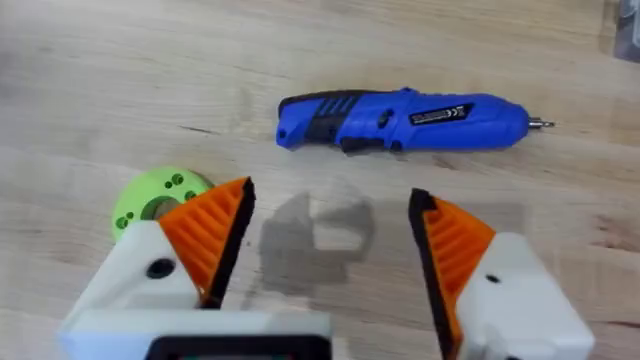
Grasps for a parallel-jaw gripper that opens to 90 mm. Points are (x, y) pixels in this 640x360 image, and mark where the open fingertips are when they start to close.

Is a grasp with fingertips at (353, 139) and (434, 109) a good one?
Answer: No

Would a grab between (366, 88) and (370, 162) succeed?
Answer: Yes

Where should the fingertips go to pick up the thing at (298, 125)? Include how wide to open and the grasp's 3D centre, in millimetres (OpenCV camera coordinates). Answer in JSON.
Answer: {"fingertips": [[393, 82], [396, 165]], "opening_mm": 74, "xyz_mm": [60, -44, 313]}

